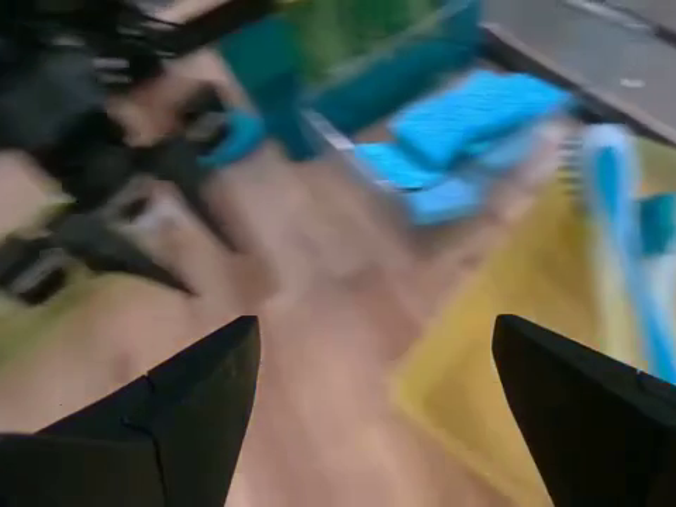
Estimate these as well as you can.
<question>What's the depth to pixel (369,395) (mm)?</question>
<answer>329 mm.</answer>
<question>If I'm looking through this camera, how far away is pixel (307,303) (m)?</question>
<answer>It's roughly 0.384 m from the lens.</answer>
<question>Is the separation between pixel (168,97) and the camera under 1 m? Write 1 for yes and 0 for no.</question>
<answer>1</answer>
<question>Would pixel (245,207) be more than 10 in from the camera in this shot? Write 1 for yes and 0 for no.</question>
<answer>1</answer>
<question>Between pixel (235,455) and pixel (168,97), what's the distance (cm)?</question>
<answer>Straight line: 60.6 cm.</answer>
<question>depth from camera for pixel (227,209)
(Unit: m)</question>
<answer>Roughly 0.467 m from the viewpoint.</answer>
